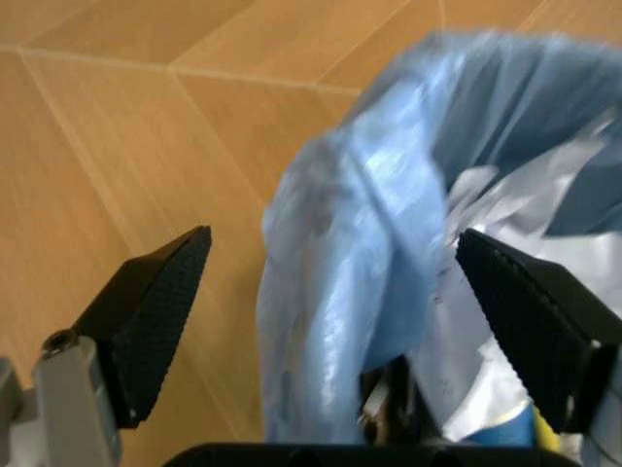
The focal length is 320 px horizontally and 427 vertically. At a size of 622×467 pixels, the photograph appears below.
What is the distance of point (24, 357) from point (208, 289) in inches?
7.58

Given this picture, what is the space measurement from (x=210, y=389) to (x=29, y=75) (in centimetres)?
40.8

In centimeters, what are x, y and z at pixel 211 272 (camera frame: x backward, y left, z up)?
(-37.3, 11.6, -3.2)

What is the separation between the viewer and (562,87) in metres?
0.154

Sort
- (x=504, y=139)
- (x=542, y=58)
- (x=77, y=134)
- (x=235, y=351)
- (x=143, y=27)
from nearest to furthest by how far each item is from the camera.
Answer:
(x=542, y=58) → (x=504, y=139) → (x=235, y=351) → (x=77, y=134) → (x=143, y=27)

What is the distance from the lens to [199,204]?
39.4 centimetres

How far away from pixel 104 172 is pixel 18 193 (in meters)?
0.097

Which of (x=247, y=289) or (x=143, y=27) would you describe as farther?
(x=143, y=27)

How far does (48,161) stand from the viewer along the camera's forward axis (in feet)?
1.288

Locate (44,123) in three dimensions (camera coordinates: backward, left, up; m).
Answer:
(-0.408, 0.346, 0.111)

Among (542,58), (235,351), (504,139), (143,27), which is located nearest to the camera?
(542,58)

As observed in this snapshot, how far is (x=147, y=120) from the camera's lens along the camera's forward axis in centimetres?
42.0

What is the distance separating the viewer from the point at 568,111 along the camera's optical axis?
159mm

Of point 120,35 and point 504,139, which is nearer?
point 504,139

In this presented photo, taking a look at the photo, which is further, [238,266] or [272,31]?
[272,31]

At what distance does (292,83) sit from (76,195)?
298 millimetres

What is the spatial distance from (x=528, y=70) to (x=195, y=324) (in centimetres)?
33.9

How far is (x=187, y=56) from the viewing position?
17.91 inches

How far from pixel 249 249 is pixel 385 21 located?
0.351 metres

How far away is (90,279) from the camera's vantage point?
1.168 ft

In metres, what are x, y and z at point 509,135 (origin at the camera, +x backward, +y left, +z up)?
(-0.169, -0.107, 0.041)

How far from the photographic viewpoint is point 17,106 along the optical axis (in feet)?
1.354

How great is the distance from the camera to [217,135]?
422 mm
